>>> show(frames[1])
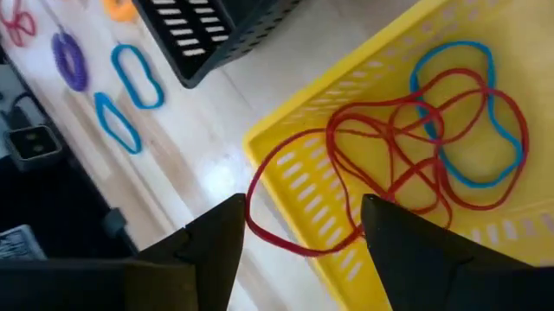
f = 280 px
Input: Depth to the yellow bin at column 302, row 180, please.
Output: 151 mm.
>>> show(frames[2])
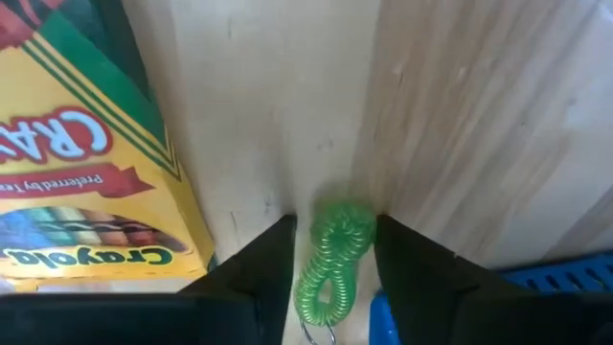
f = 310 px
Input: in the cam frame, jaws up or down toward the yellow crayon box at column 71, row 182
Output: Up.
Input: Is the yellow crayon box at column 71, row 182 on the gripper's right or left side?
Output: Left.
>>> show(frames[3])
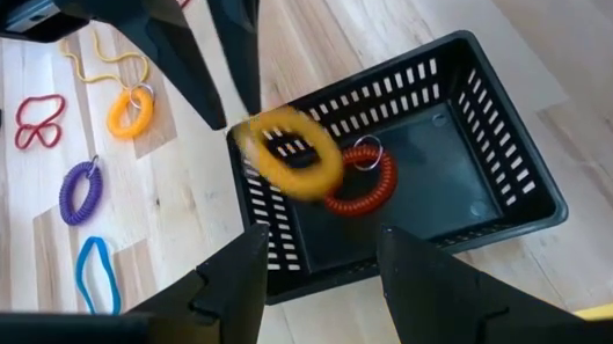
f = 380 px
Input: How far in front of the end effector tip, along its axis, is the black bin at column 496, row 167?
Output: 108 mm.
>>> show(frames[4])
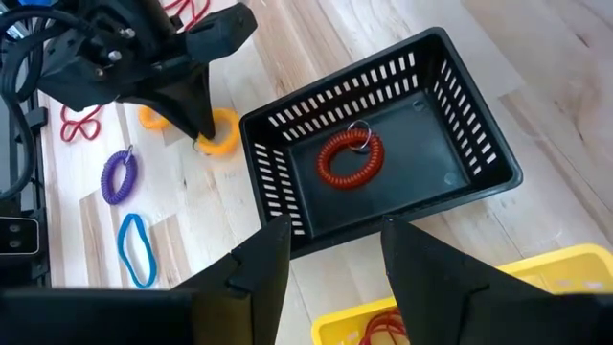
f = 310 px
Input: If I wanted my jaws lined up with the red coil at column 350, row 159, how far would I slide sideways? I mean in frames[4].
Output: 24 mm to the right.
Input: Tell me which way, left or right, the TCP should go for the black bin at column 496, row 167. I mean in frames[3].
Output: Right.
